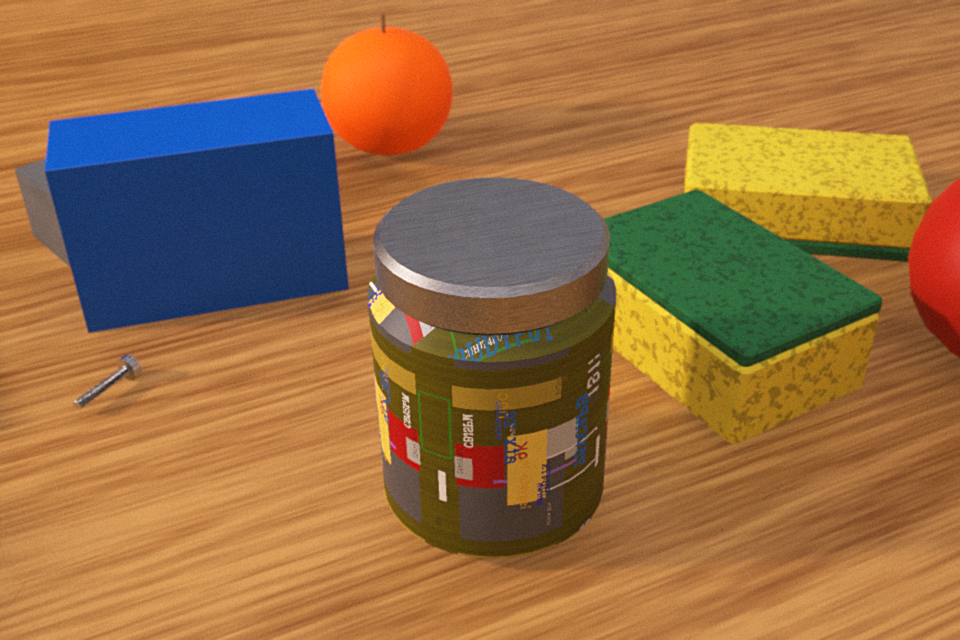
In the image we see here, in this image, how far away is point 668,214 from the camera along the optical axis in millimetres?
423

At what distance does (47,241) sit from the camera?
48.4 centimetres

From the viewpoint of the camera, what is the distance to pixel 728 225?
16.35 inches

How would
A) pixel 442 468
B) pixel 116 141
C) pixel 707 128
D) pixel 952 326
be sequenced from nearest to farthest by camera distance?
pixel 442 468 < pixel 952 326 < pixel 116 141 < pixel 707 128

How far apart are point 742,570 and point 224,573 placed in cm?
15.7

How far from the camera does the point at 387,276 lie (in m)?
0.285

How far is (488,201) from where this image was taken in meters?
0.309

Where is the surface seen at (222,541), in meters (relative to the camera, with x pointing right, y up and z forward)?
(-0.081, -0.070, 0.335)

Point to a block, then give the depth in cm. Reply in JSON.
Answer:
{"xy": [198, 207], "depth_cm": 41.5}

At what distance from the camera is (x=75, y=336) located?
429 millimetres

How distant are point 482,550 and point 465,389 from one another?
6.0cm

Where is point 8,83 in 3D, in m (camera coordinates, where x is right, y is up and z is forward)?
(-0.291, 0.146, 0.657)

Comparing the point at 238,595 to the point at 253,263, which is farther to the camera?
the point at 253,263

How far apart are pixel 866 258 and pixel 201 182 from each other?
0.285 metres

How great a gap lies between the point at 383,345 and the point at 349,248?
196mm

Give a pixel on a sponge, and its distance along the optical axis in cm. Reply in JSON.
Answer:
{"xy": [734, 315], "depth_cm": 36.4}

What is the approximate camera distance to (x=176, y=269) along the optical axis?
0.427 metres

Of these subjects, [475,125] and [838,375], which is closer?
[838,375]

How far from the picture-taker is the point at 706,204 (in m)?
0.430
